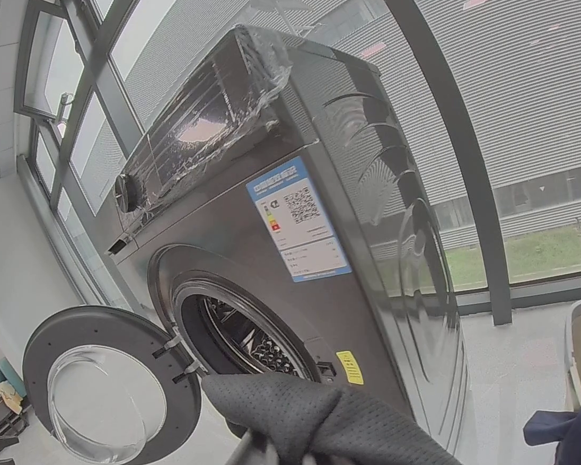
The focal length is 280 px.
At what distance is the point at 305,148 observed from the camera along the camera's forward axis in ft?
0.714

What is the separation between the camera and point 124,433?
48.5 cm

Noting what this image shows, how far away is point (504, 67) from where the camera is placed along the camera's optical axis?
2.063 feet

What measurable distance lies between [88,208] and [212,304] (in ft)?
8.635

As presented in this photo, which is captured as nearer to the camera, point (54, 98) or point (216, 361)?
point (216, 361)

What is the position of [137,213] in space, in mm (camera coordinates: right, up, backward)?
(-229, 33, -382)

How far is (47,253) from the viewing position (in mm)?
3059

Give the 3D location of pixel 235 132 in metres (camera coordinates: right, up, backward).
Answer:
(-0.046, 0.085, -0.227)

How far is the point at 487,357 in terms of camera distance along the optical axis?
671 millimetres

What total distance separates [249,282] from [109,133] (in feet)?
6.552

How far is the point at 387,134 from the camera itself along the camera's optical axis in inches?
15.84

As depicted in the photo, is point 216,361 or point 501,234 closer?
point 216,361

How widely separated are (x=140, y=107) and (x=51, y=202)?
9.431 feet

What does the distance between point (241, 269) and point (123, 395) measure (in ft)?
1.428

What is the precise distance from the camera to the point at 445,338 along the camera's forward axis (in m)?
0.420

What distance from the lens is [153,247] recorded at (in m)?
0.415

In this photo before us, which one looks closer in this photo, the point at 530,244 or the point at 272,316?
the point at 272,316

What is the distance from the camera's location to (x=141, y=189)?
1.168 ft

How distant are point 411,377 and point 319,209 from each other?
219 millimetres

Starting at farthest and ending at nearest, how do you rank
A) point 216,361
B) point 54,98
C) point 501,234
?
1. point 54,98
2. point 501,234
3. point 216,361

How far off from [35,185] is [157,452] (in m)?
4.293

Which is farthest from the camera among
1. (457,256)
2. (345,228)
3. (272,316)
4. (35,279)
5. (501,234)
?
(35,279)

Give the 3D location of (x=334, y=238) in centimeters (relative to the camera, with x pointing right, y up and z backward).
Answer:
(3.7, -0.5, -23.2)
